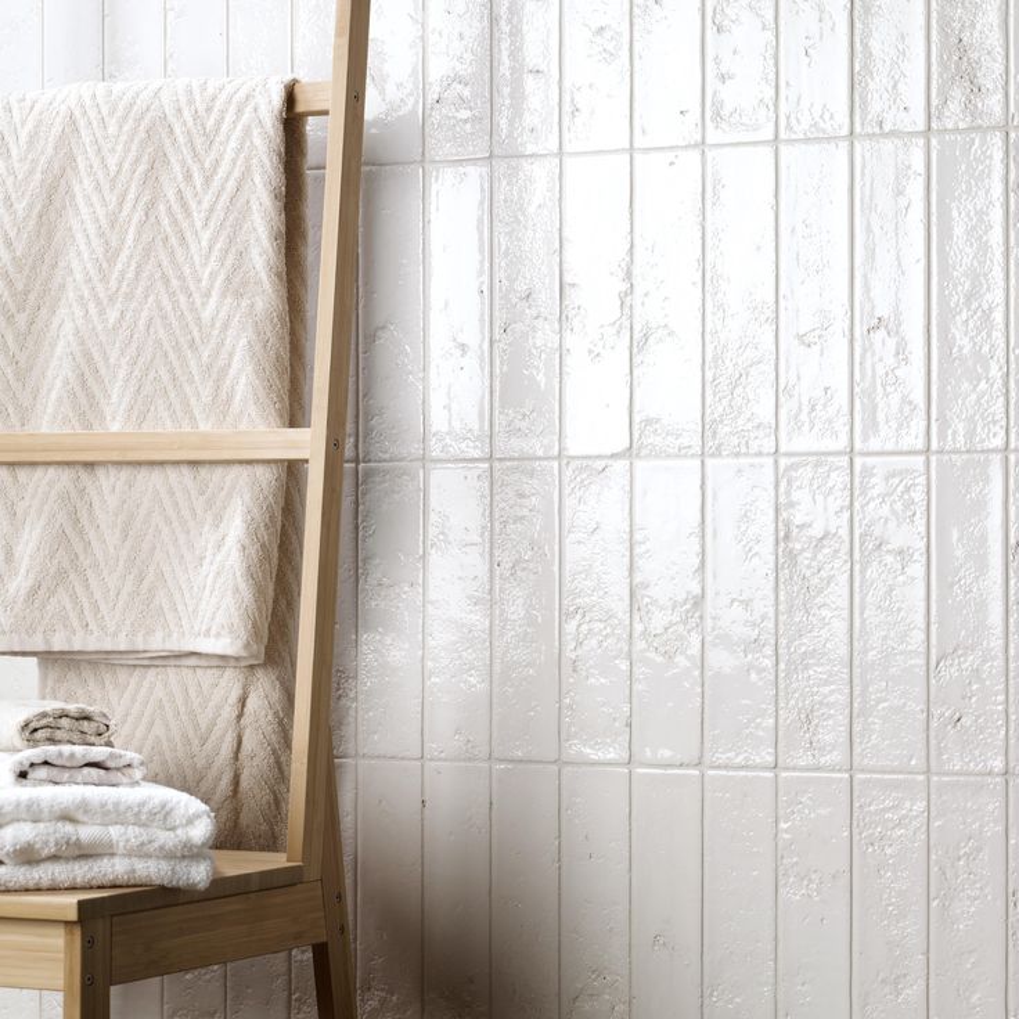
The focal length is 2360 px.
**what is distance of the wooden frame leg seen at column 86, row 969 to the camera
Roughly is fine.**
The camera is 72 inches from the wooden frame leg seen at column 86, row 969.

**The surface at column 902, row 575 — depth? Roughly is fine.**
About 84 inches.

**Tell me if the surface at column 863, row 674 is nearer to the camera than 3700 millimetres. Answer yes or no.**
Yes

